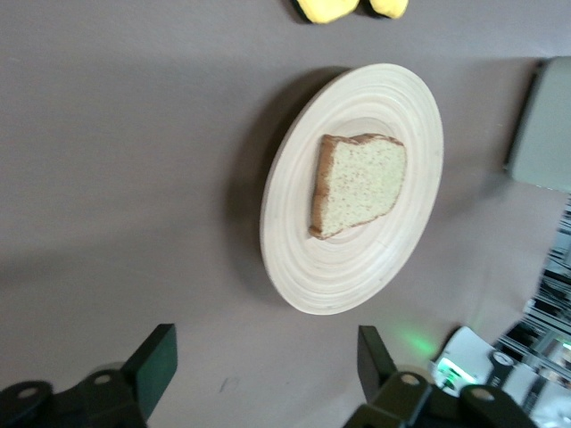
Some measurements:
(1) Length of the straight line joining the point at (281, 232) and the plate at (357, 268)?
Solution: 160 mm
(2) Give me the depth of the plate at (357, 268).
Solution: 467 mm
(3) Looking at this photo, would you say the point at (9, 259) is nearer to the camera than the point at (281, 198)? (Y/N)
Solution: Y
(4) depth from camera for the point at (281, 232)
Solution: 355 mm
